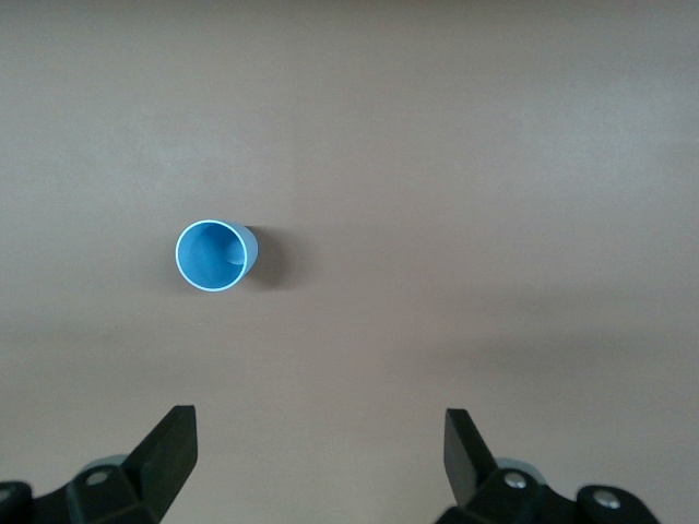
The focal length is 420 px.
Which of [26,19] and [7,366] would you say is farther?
[7,366]

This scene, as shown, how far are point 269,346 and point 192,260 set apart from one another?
6.44 inches

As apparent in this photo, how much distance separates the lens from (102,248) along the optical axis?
1.851 ft

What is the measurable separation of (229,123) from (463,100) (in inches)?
11.74

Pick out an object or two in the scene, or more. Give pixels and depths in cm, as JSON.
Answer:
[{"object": "light-blue cup", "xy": [216, 257], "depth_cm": 55.0}]

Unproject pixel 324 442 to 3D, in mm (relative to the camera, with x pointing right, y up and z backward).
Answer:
(-39, -253, -596)

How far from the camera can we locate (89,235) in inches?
22.13

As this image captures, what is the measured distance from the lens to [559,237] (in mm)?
551

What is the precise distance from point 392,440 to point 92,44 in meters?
0.656

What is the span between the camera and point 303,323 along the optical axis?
57.4 centimetres

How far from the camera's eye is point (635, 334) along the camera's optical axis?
56.7 centimetres

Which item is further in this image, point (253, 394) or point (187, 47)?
point (253, 394)

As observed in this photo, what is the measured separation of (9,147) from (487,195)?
0.627 meters

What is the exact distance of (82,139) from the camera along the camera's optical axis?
1.786 feet

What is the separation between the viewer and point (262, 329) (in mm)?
576

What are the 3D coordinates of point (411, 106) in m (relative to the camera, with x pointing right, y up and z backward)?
(0.074, 0.199, -0.532)

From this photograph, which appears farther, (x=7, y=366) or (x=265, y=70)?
(x=7, y=366)

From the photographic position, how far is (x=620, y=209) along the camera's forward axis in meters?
0.545
